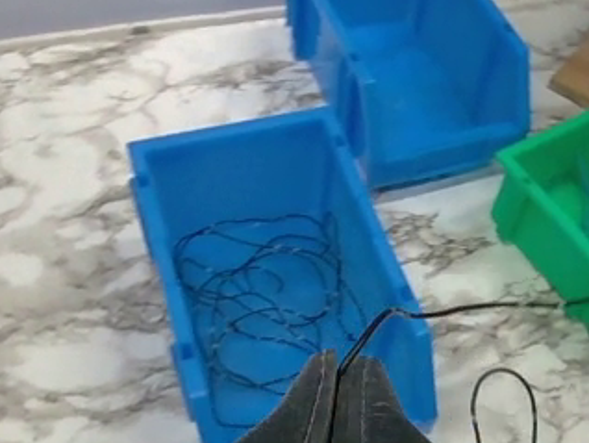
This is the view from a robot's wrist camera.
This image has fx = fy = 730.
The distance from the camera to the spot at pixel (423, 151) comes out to 61.0 centimeters.
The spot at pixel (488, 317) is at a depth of 57.5 centimeters.
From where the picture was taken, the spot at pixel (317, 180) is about 59.2 centimeters away.
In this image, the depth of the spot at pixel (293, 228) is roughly 61.9 centimeters.
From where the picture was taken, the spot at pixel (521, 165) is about 59.1 centimeters away.
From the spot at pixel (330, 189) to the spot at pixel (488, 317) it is 16.4 centimeters.
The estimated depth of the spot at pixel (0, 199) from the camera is 64.0 centimeters.
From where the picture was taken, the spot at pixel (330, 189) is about 56.8 centimeters away.
